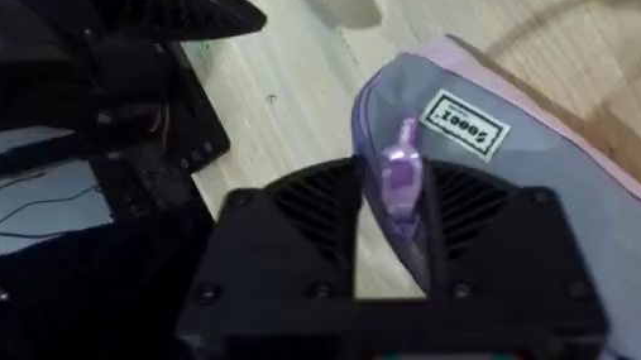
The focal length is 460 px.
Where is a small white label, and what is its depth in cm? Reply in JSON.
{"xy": [453, 118], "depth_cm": 22.3}
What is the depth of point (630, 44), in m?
0.224
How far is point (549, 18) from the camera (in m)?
0.240
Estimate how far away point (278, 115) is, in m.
0.355
